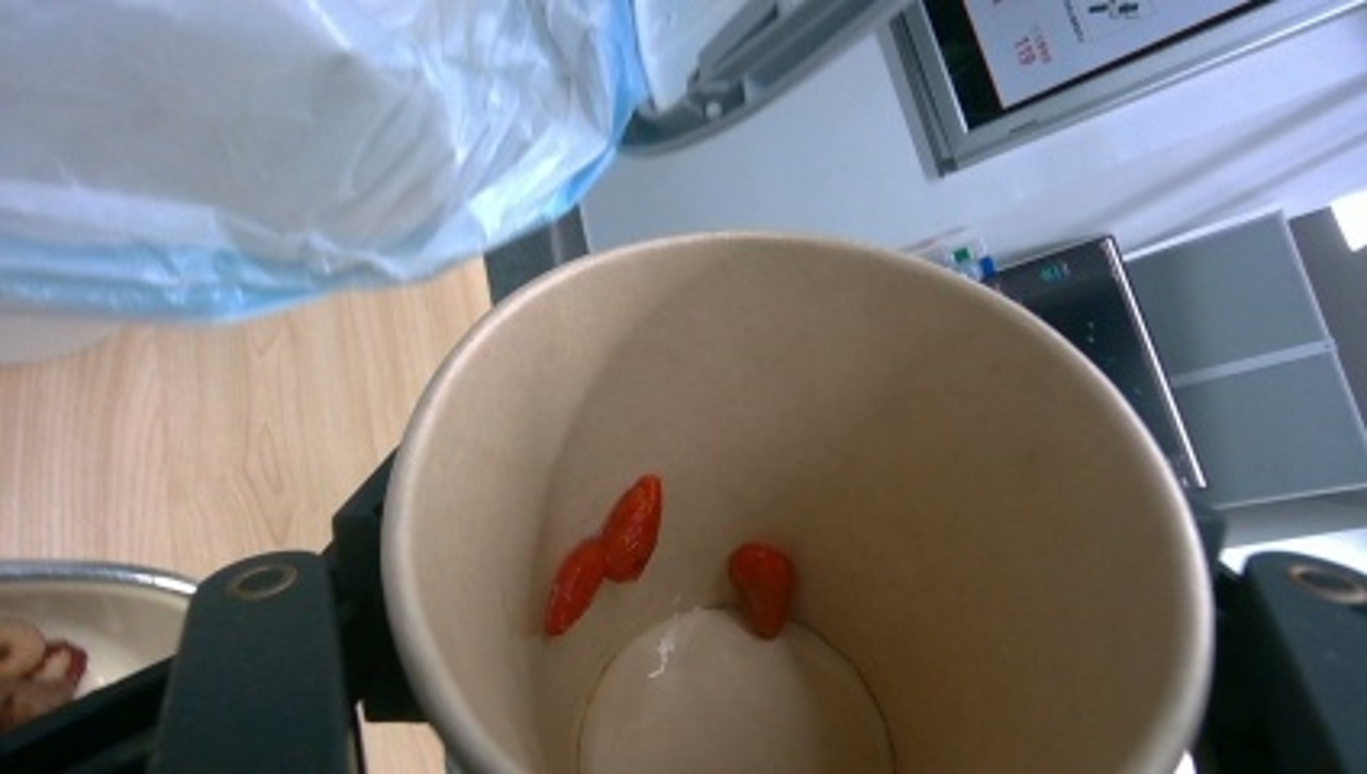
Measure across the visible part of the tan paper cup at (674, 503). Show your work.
Physical size: about 7.7 cm
Opposite edges: (388, 503), (1184, 503)
Size in pixels = 1184 - 388 = 796 px
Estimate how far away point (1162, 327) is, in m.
1.75
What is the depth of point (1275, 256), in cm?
165.4
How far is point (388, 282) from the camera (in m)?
0.17
